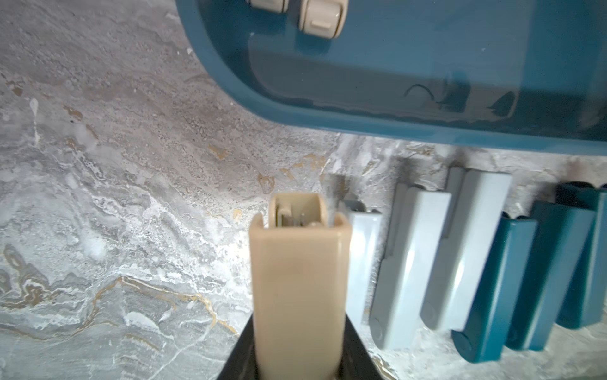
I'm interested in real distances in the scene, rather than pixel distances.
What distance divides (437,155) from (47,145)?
0.300 meters

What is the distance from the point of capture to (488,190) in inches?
6.35

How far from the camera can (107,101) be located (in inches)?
5.79

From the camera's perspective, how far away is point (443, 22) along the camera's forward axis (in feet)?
0.520

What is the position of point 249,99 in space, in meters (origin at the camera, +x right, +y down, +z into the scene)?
(-0.021, -0.037, 0.091)

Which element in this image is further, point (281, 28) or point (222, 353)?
point (222, 353)

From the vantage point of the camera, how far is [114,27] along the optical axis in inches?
5.50

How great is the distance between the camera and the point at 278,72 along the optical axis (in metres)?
0.154

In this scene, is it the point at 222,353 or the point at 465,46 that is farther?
the point at 222,353

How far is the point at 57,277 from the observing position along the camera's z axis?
0.539 ft

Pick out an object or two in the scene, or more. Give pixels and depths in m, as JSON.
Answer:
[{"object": "storage box", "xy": [394, 49], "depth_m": 0.158}]

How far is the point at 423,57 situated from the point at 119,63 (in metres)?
0.218

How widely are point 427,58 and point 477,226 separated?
0.128 metres

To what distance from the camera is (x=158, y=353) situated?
18.7 centimetres

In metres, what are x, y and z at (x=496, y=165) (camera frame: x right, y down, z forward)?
(0.185, -0.024, 0.198)

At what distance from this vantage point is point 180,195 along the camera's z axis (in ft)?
0.541

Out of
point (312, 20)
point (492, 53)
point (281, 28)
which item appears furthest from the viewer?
point (492, 53)

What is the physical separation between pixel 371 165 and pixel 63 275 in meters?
0.259
